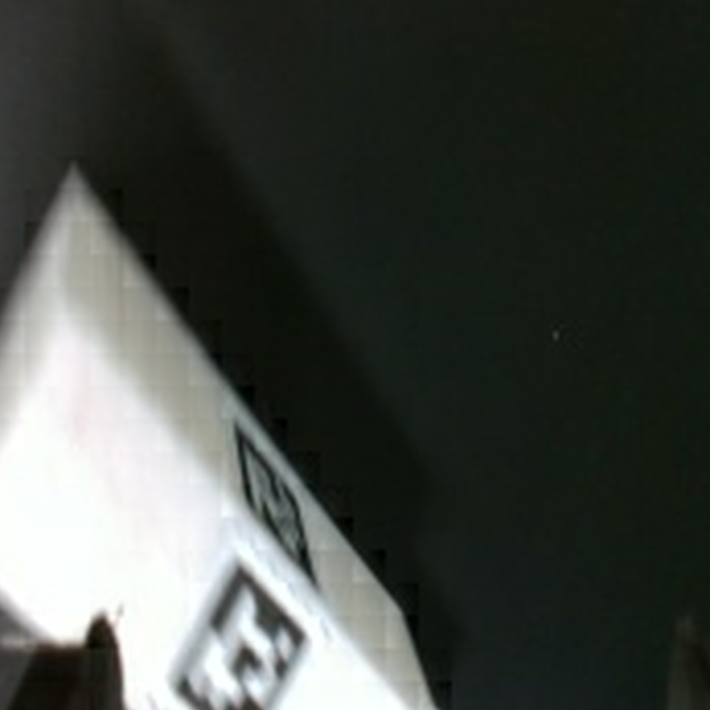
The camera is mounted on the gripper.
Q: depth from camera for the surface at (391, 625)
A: I'd estimate 16.2 cm.
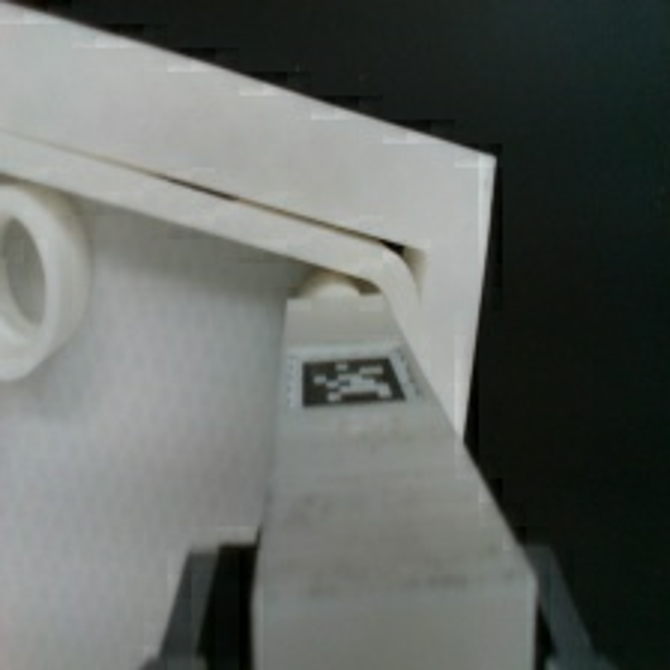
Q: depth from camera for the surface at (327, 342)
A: I'd estimate 12.0 cm.
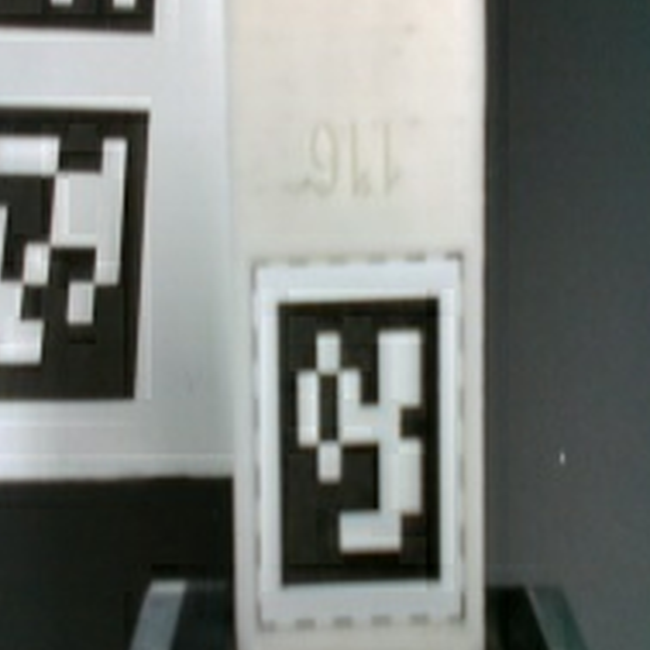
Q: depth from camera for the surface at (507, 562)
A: I'd estimate 13.9 cm.
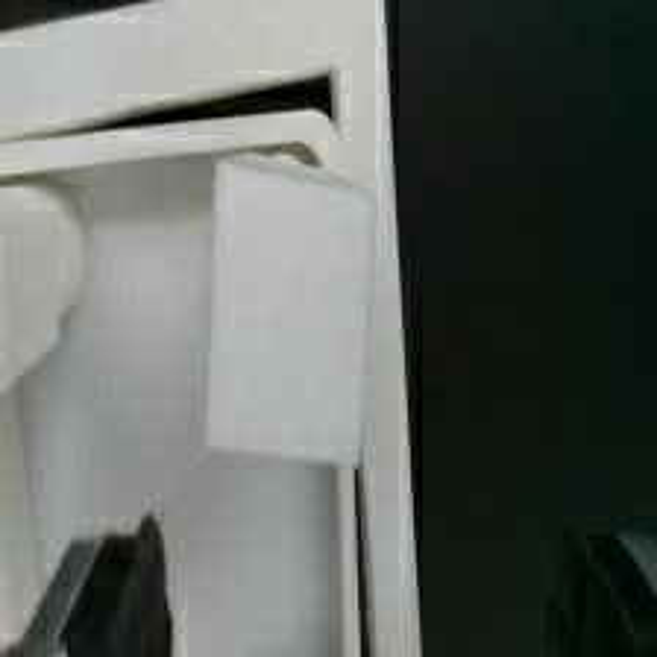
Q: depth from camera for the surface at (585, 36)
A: I'd estimate 22.4 cm.
